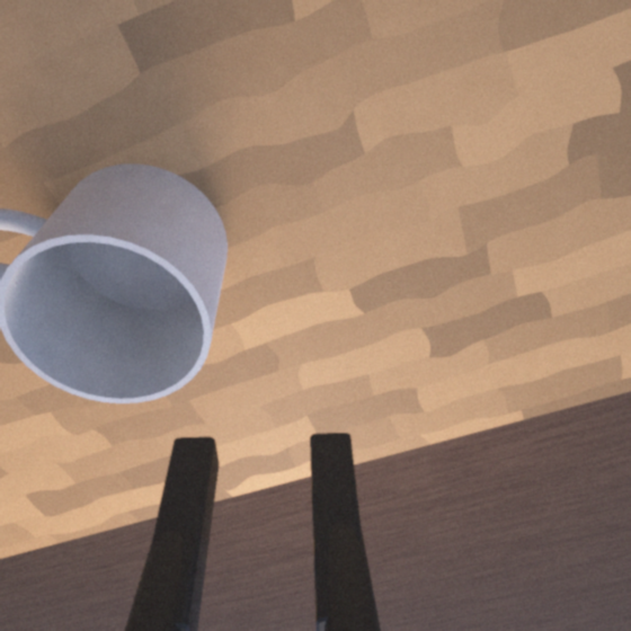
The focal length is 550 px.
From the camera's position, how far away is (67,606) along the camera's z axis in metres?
2.017

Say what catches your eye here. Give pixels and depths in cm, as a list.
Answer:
- mug (113,293): 30.5 cm

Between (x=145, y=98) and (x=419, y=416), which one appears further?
(x=419, y=416)

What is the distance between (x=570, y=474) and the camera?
169.3 cm

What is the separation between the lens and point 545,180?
28.1cm

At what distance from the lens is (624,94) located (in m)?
0.258

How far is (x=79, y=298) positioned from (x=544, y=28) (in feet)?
0.835

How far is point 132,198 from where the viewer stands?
23.6 cm

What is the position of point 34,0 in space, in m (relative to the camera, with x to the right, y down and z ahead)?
(-0.115, -0.129, 0.228)

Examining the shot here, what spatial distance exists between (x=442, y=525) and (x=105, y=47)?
1.842 meters

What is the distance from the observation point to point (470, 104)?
0.258 metres

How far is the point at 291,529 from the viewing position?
1.798 m

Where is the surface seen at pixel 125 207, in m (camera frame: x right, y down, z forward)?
(-0.078, -0.044, 0.228)

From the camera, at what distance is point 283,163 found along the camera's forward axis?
0.889 ft

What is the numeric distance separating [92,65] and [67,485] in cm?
29.2

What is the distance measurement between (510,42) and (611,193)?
0.320 ft

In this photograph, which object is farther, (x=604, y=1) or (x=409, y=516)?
(x=409, y=516)

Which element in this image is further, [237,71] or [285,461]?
[285,461]
